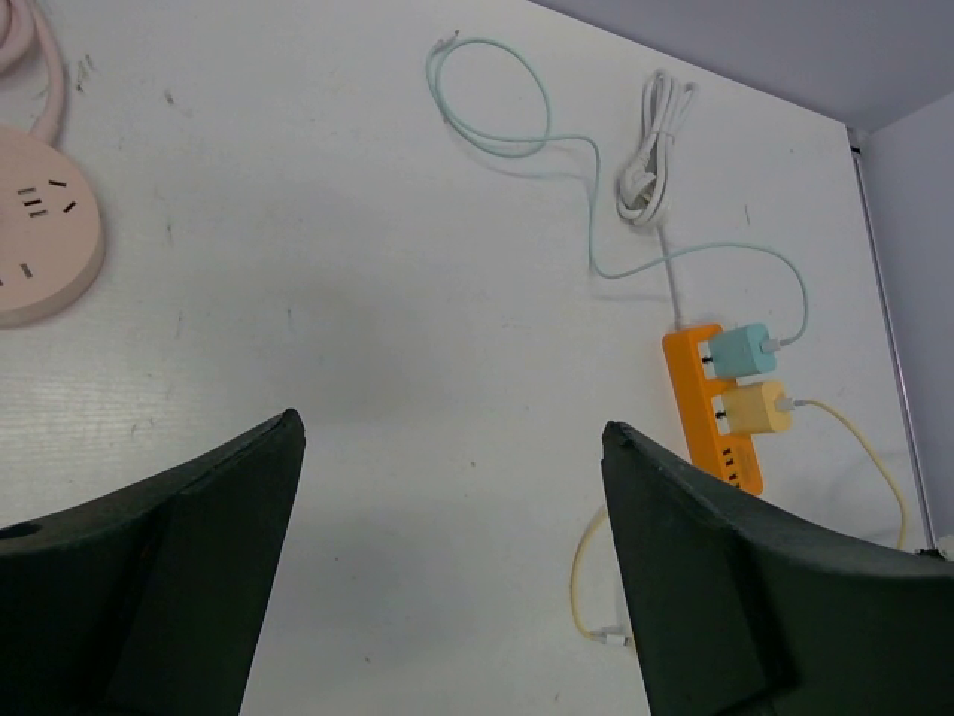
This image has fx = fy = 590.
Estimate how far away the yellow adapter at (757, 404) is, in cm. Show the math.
Real size ≈ 4.1 cm
Edges: (755, 384), (761, 433)
Apparent size = √((761 - 755)² + (433 - 384)²) = 49 px
Depth = focal length · real size / apparent size = 590 · 4.1 / 49 = 49.4 cm
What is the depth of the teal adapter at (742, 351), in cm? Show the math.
Real size ≈ 5.1 cm
Edges: (708, 357), (771, 347)
Apparent size = √((771 - 708)² + (357 - 347)²) = 64 px
Depth = focal length · real size / apparent size = 590 · 5.1 / 64 = 47.0 cm
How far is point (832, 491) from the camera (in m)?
0.62
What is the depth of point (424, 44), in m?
0.47
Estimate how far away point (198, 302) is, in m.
0.35
